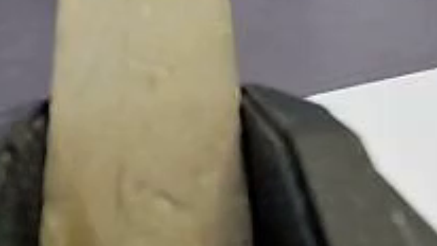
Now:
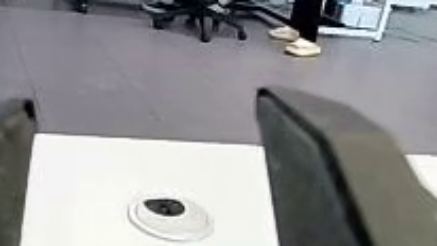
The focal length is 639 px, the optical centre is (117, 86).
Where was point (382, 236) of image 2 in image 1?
on the gripper
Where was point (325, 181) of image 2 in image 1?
on the gripper
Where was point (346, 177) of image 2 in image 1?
on the gripper
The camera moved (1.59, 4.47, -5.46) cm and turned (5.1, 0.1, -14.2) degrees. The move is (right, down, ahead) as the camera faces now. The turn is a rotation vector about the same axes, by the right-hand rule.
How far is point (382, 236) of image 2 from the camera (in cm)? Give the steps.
Same point in image 1: it moves with the camera, so can't triangulate
Depth by eye: about 6.2 cm
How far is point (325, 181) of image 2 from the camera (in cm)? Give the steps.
Same point in image 1: it moves with the camera, so can't triangulate
Depth by eye: about 7.0 cm
